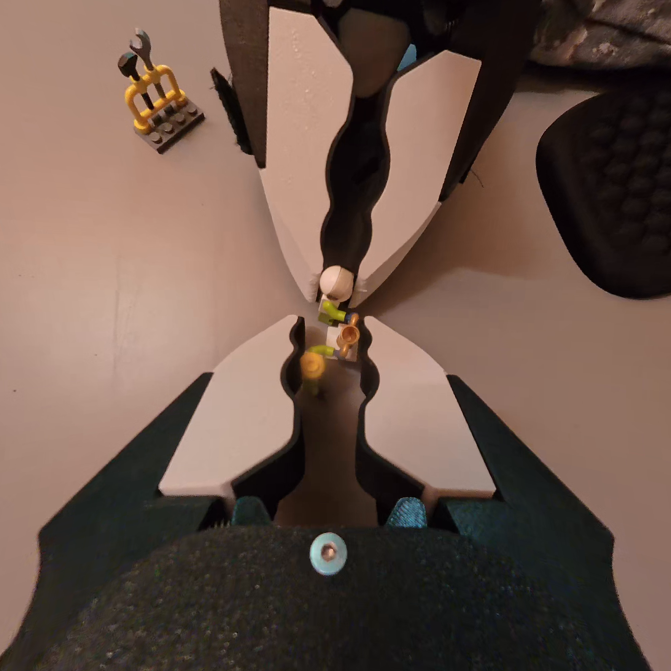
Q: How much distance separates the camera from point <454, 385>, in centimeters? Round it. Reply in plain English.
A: The estimated depth of point <454, 385> from the camera is 9 centimeters.
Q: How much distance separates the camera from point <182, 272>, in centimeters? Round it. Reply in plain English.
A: The estimated depth of point <182, 272> from the camera is 15 centimeters.
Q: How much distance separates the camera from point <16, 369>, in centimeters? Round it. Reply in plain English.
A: The estimated depth of point <16, 369> from the camera is 13 centimeters.
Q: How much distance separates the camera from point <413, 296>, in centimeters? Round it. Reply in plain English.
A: The estimated depth of point <413, 296> from the camera is 17 centimeters.
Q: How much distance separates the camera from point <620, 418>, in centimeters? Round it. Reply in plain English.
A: The estimated depth of point <620, 418> from the camera is 17 centimeters.
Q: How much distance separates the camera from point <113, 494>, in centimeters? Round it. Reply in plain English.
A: The estimated depth of point <113, 494> from the camera is 6 centimeters.
